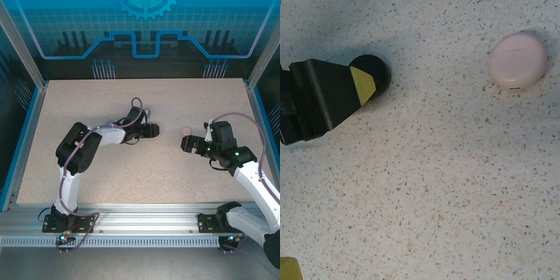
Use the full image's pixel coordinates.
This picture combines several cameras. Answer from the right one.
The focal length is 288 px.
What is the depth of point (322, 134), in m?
0.248
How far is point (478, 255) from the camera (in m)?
0.246
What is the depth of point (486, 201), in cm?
25.2
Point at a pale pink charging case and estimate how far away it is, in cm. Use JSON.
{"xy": [518, 59], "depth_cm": 24.1}
